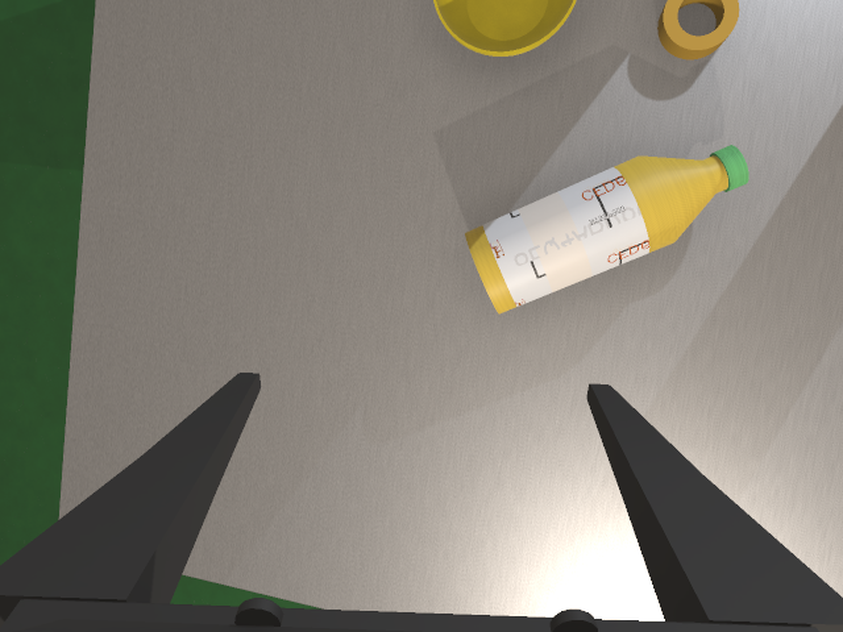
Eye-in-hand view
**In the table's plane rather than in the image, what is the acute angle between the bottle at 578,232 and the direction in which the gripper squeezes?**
25°.

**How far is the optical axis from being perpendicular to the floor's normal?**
79°.

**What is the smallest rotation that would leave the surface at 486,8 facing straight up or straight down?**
0°.

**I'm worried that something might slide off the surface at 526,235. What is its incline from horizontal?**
21°.

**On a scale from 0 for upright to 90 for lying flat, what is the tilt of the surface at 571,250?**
71°.

